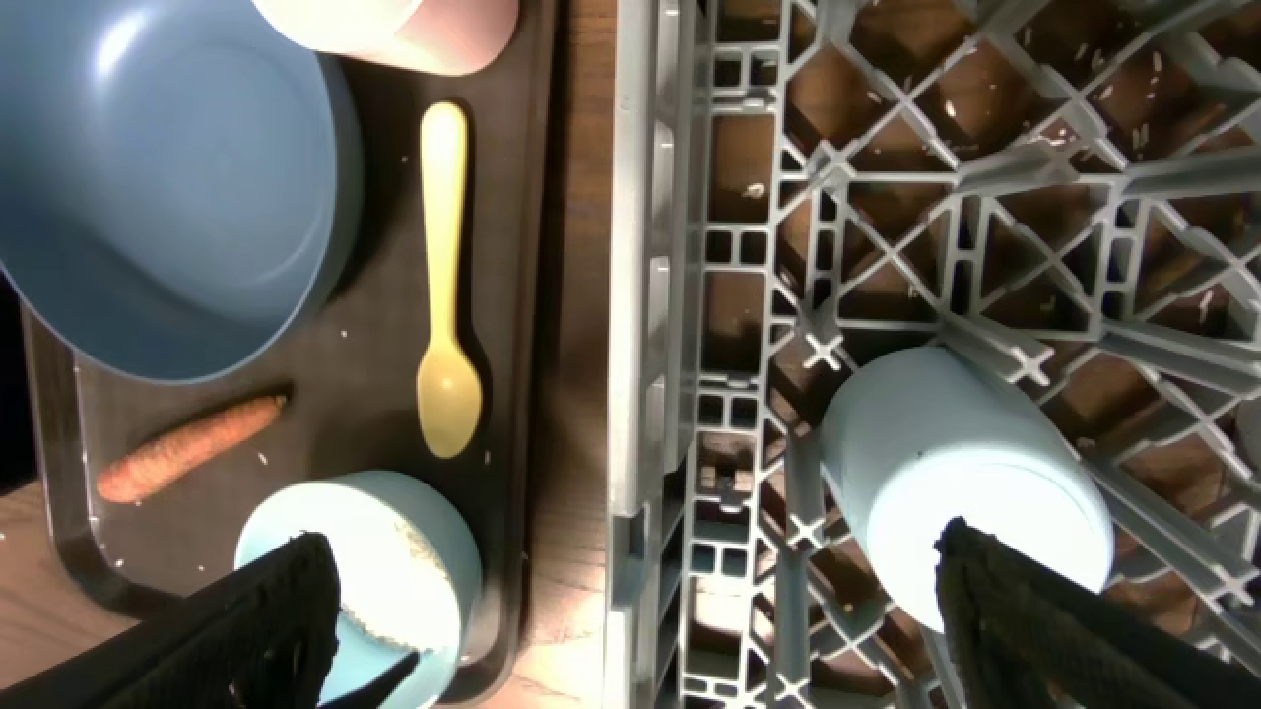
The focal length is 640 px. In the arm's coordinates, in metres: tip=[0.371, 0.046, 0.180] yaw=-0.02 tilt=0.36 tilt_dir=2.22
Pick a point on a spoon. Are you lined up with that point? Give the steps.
Spoon: at (448, 385)
Going straight down, the gripper lands at: (723, 375)
Offset right in the image ~ -0.128 m
Offset up in the image ~ -0.012 m
Image right, in the arm's axes = (cos(yaw), sin(yaw)) = (cos(-0.02), sin(-0.02)) = (1.000, -0.020)
Image up, in the arm's axes = (-sin(yaw), cos(yaw)) = (0.020, 1.000)
Move = offset right * image right + offset up * image up = -0.128 * (1.000, -0.020) + (-0.012) * (0.020, 1.000) = (-0.128, -0.009) m
Goal = tip + move = (0.371, 0.046) + (-0.128, -0.009) = (0.243, 0.037) m
Length of the move = sqrt((-0.128)**2 + (-0.009)**2) = 0.128 m
Lined up (within 0.02 m)? 0.128 >= 0.02, so no
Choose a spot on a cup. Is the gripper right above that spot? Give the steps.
Cup: at (942, 450)
Going straight down, the gripper lands at: (723, 375)
Offset right in the image ~ 0.063 m
Offset up in the image ~ 0.000 m
Image right, in the arm's axes = (cos(yaw), sin(yaw)) = (cos(-0.02), sin(-0.02)) = (1.000, -0.020)
Image up, in the arm's axes = (-sin(yaw), cos(yaw)) = (0.020, 1.000)
Move = offset right * image right + offset up * image up = 0.063 * (1.000, -0.020) + 0.000 * (0.020, 1.000) = (0.063, -0.001) m
Goal = tip + move = (0.371, 0.046) + (0.063, -0.001) = (0.434, 0.045) m
Length of the move = sqrt(0.063**2 + (-0.001)**2) = 0.063 m
Lined up (within 0.02 m)? 0.063 >= 0.02, so no
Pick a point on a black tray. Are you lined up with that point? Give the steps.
Black tray: at (146, 552)
Going straight down, the gripper lands at: (723, 375)
Offset right in the image ~ -0.339 m
Offset up in the image ~ -0.126 m
Image right, in the arm's axes = (cos(yaw), sin(yaw)) = (cos(-0.02), sin(-0.02)) = (1.000, -0.020)
Image up, in the arm's axes = (-sin(yaw), cos(yaw)) = (0.020, 1.000)
Move = offset right * image right + offset up * image up = -0.339 * (1.000, -0.020) + (-0.126) * (0.020, 1.000) = (-0.342, -0.119) m
Goal = tip + move = (0.371, 0.046) + (-0.342, -0.119) = (0.029, -0.073) m
Length of the move = sqrt((-0.342)**2 + (-0.119)**2) = 0.362 m
Lined up (within 0.02 m)? 0.362 >= 0.02, so no
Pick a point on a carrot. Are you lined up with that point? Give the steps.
Carrot: at (164, 459)
Going straight down, the gripper lands at: (723, 375)
Offset right in the image ~ -0.287 m
Offset up in the image ~ -0.057 m
Image right, in the arm's axes = (cos(yaw), sin(yaw)) = (cos(-0.02), sin(-0.02)) = (1.000, -0.020)
Image up, in the arm's axes = (-sin(yaw), cos(yaw)) = (0.020, 1.000)
Move = offset right * image right + offset up * image up = -0.287 * (1.000, -0.020) + (-0.057) * (0.020, 1.000) = (-0.288, -0.051) m
Goal = tip + move = (0.371, 0.046) + (-0.288, -0.051) = (0.083, -0.005) m
Length of the move = sqrt((-0.288)**2 + (-0.051)**2) = 0.292 m
Lined up (within 0.02 m)? 0.292 >= 0.02, so no
